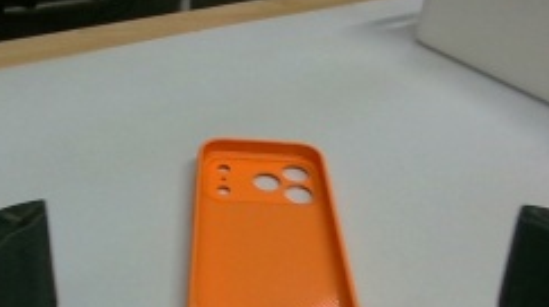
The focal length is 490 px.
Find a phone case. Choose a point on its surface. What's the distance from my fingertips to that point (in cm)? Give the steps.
Where the fingertips would meet: at (276, 216), depth ≈ 11.2 cm
Phone case: at (272, 265), depth ≈ 24.4 cm
Forward = object depth - fingertip depth = 24.4 - 11.2 = 13.2 cm
Right of the fingertips ≈ 1.0 cm
Down from the fingertips ≈ 2.6 cm
Distance = √(forward² + right² + down²) = √(13.2² + 1.0² + 2.6²) = 13.5 cm
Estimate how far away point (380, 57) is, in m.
0.446
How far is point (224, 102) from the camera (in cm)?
36.5
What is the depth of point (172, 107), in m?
0.354
